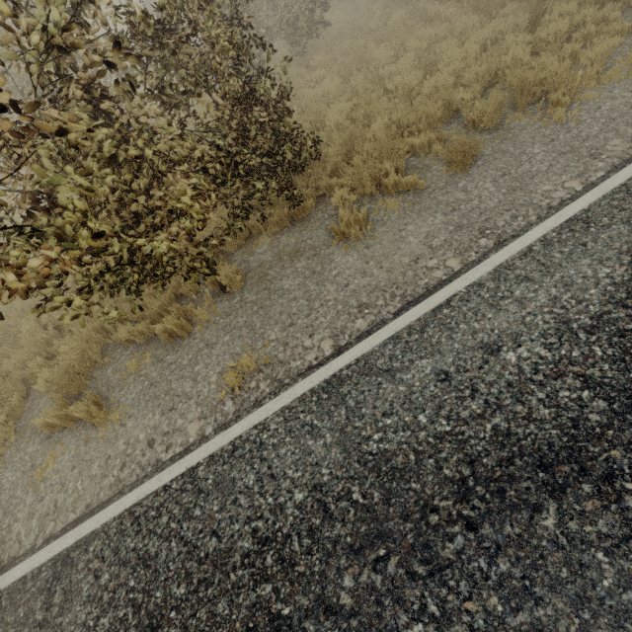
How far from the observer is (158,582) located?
2891mm

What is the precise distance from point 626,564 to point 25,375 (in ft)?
26.2

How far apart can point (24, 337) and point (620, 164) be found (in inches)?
396

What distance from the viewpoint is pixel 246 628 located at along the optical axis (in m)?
2.45

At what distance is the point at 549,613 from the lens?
1.97 m

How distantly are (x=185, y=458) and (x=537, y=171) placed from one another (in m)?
6.18

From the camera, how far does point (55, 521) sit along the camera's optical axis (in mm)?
3861

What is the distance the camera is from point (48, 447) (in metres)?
4.70

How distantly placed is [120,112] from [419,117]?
16.5ft

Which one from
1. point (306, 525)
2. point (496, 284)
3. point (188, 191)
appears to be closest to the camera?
point (306, 525)

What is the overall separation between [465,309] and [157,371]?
443 cm

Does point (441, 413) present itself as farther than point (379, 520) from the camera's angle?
Yes

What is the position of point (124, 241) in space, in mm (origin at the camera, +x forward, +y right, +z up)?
(2848, -1722, 672)

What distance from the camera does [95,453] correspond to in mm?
4328

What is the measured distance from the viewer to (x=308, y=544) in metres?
2.65

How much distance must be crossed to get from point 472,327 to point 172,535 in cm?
370

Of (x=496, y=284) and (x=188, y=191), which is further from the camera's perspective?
(x=496, y=284)

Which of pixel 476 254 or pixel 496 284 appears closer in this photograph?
pixel 496 284

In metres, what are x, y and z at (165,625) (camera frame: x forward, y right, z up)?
(2.66, -1.27, -2.60)

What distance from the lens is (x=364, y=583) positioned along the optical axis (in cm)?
237

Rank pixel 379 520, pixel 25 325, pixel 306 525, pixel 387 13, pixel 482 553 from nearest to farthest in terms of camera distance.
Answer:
pixel 482 553, pixel 379 520, pixel 306 525, pixel 25 325, pixel 387 13

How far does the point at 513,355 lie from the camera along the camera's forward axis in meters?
3.02

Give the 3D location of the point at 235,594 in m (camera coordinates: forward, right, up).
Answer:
(2.62, -0.67, -2.31)
